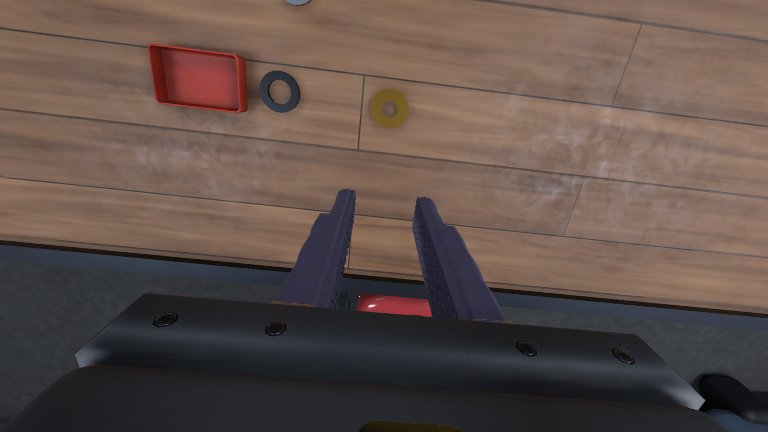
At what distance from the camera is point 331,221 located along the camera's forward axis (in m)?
0.150

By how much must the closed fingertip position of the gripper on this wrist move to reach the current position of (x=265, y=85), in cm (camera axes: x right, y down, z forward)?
(-20.4, -22.0, 31.7)

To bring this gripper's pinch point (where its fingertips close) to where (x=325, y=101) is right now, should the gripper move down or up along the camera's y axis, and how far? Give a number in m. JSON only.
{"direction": "up", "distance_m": 0.199}

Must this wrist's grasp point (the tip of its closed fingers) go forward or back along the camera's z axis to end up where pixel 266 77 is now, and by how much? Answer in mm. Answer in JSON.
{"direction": "forward", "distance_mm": 312}

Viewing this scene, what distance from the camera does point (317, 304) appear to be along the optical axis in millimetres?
95

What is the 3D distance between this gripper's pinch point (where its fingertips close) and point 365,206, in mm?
411

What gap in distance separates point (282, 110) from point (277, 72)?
0.061 metres

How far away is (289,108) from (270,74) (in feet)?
0.198

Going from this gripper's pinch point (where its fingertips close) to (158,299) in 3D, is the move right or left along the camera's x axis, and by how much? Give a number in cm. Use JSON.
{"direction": "left", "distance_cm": 5.5}

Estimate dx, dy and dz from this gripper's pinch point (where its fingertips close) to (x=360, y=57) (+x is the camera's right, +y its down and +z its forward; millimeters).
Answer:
(-40, -264, 308)

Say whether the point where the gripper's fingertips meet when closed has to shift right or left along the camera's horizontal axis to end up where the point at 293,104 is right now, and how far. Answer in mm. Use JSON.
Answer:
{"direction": "left", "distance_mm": 159}

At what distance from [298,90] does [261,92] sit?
0.064m

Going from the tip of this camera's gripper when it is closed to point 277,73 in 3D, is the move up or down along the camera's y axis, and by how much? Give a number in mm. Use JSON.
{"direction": "up", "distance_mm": 237}

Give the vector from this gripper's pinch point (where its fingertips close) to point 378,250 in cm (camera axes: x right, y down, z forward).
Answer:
(-1.2, 7.8, 44.7)

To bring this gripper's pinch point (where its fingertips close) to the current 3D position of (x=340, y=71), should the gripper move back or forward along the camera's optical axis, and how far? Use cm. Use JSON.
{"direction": "forward", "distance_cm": 31.6}

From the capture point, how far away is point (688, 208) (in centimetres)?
62.3

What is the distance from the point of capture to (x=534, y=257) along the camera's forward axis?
66.4 cm

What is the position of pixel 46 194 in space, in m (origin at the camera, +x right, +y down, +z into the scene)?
(-0.667, -0.043, 0.604)

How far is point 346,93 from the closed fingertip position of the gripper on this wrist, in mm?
397

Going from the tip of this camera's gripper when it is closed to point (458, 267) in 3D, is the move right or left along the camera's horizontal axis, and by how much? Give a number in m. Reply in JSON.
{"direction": "right", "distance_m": 0.030}
